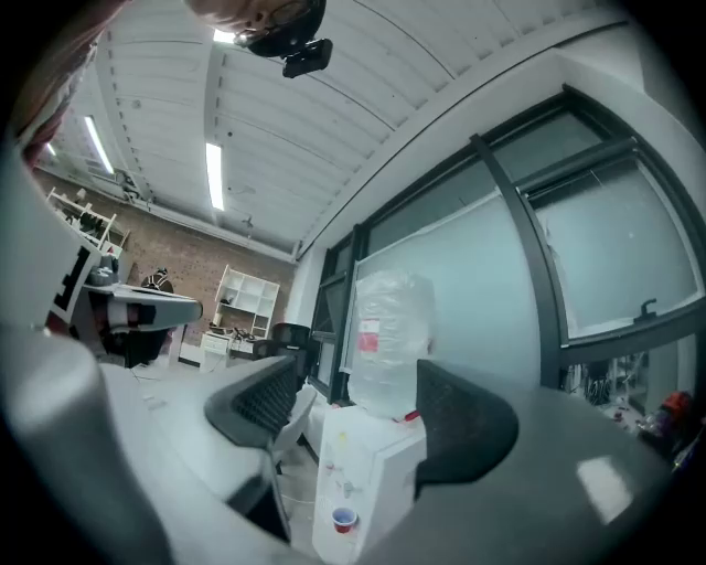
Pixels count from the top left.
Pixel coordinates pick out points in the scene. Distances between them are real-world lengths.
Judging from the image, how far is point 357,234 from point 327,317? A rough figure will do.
Close to 4ft.
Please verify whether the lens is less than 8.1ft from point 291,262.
no
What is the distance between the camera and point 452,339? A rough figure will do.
Estimated at 3ft.
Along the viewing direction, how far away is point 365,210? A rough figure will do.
Approximately 7ft.
